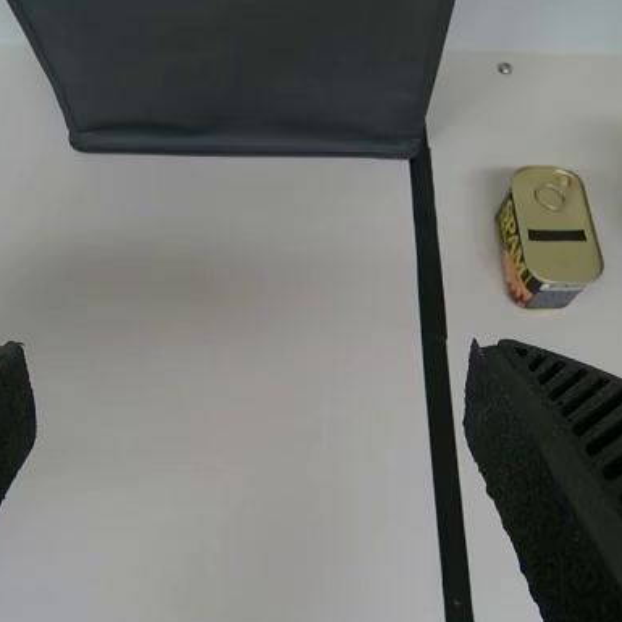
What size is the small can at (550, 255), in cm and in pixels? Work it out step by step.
Actual size ≈ 11.0 cm
Opposite edges: (538, 167), (558, 307)
Apparent size = √((558 - 538)² + (307 - 167)²) = 141 px
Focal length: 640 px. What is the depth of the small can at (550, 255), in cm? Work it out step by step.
Distance = focal length · actual size / apparent size = 640 · 11.0 / 141 = 49.9 cm
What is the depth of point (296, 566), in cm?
40.2
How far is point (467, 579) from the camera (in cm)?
40.0
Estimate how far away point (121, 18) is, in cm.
42.4
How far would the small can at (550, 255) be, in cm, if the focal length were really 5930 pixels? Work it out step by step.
Distance = focal length · actual size / apparent size = 5930 · 11.0 / 141 = 462.6 cm
